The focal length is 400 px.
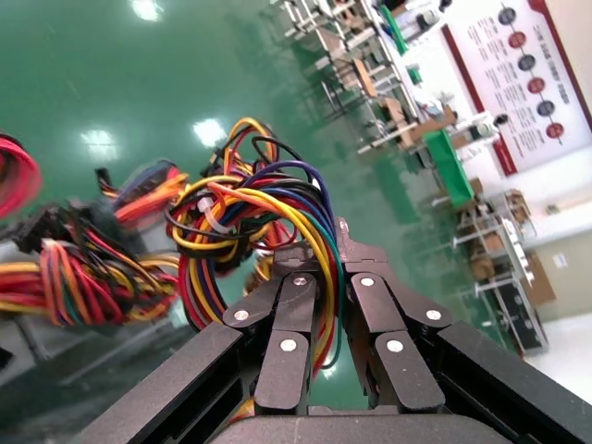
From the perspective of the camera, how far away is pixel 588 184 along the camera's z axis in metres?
6.36

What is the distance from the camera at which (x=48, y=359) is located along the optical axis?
202 millimetres

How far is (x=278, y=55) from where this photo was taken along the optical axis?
3385 millimetres

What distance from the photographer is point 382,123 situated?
4900 mm

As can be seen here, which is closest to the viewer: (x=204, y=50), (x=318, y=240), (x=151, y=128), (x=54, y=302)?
(x=318, y=240)

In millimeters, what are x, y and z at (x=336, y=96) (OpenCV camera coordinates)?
(405, -1259, 4063)

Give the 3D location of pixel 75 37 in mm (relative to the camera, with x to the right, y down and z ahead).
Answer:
(-919, -769, 1681)

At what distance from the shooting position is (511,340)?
6584mm

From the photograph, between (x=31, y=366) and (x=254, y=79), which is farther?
(x=254, y=79)

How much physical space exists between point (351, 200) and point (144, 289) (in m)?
3.47

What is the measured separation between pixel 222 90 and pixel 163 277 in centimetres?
244.9

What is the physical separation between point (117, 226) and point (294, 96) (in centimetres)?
331.7

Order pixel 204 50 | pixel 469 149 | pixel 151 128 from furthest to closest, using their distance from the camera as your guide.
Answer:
pixel 469 149 → pixel 204 50 → pixel 151 128

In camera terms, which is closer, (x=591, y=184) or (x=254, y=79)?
(x=254, y=79)

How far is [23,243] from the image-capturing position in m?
0.20

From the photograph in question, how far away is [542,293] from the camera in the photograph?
6748 millimetres

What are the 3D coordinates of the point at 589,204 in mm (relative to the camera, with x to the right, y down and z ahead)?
(4684, -273, 6352)

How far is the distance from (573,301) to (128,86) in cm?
755.4

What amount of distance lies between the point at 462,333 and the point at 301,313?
39 millimetres

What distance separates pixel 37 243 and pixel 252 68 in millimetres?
2938

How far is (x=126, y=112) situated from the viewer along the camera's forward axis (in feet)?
5.85

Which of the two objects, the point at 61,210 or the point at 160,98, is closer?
the point at 61,210

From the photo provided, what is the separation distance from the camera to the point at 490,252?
6152 mm
